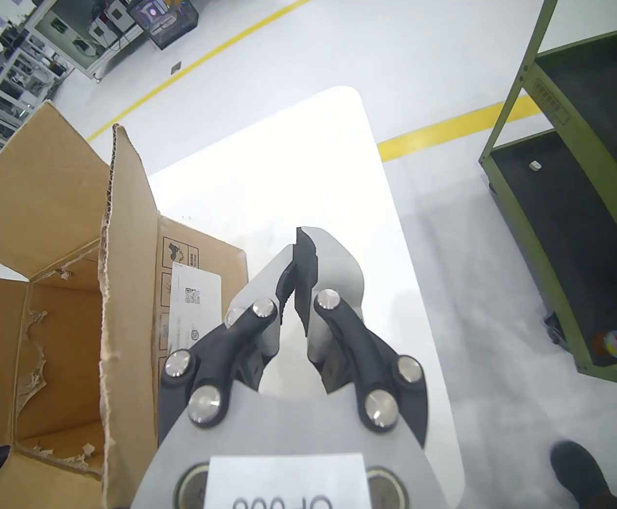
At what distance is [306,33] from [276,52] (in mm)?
225

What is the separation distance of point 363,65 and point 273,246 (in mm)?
1324

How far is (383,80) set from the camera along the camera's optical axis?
3.620 ft

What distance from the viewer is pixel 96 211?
0.735 ft

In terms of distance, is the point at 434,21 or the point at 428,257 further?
the point at 434,21

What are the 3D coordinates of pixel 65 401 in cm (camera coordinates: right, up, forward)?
(-37.3, -22.7, 32.3)

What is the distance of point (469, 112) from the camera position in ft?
3.024

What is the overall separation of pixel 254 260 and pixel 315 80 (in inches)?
52.78

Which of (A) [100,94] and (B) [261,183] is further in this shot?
(A) [100,94]

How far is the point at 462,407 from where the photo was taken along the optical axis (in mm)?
714

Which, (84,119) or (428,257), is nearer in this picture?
(428,257)

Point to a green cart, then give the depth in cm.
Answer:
(555, 202), 64.1 cm

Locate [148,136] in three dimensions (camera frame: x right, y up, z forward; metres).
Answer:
(-1.254, 0.917, 1.700)

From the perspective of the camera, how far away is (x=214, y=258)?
0.986 feet

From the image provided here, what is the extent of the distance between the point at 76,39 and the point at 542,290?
4281mm

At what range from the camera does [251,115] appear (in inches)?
53.50

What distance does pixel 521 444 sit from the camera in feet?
2.083

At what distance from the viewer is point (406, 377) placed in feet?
0.224
